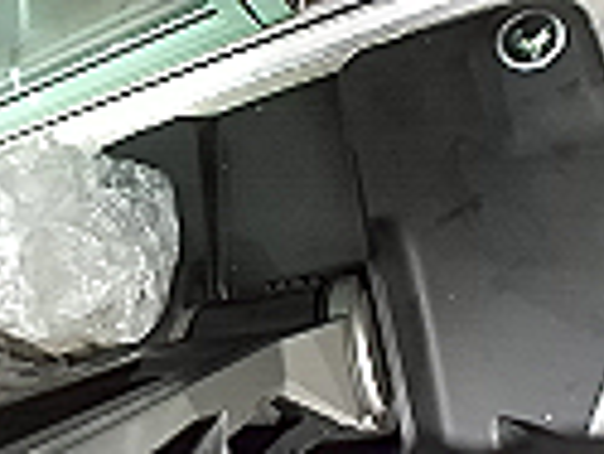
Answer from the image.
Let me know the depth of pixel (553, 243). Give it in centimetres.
36.1 centimetres or so.
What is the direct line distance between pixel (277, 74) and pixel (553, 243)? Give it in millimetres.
Close to 553 millimetres.
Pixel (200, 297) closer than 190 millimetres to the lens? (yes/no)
no
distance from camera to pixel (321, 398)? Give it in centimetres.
It's roughly 28.8 centimetres from the lens.
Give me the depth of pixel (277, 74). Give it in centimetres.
That's 76.6 centimetres.
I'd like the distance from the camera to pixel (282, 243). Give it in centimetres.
Approximately 48.0 centimetres.
